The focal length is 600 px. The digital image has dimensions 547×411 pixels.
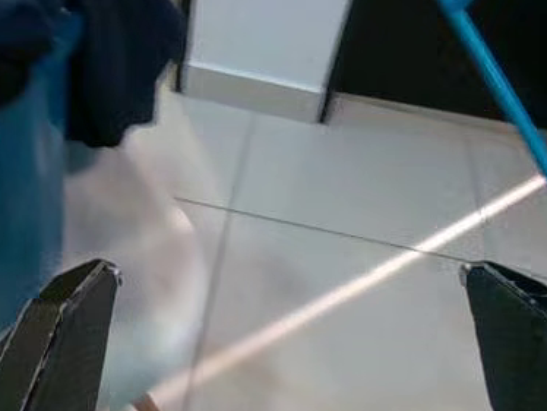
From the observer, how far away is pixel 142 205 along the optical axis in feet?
2.06

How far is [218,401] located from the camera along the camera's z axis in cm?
90.8

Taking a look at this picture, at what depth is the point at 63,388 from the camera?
8.0 centimetres

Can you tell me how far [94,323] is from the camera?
0.10 metres

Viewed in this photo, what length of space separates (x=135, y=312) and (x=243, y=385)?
16.84 inches

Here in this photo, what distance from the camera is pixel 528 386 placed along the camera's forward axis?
0.09 meters

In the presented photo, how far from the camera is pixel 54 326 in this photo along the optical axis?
80 mm

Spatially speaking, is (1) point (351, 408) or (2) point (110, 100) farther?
(1) point (351, 408)

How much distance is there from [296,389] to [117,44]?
688 millimetres

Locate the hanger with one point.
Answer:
(533,132)

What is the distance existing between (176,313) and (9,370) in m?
0.50

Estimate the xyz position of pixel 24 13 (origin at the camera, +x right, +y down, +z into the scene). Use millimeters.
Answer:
(-126, -97, 295)

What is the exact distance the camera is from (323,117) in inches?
55.56

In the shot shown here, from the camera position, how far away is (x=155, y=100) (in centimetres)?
47.8

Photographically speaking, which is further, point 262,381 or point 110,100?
point 262,381

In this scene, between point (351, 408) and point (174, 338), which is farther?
point (351, 408)

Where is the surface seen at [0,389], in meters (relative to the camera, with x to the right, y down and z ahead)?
(-0.034, 0.023, 0.072)

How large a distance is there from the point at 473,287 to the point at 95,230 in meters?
0.53
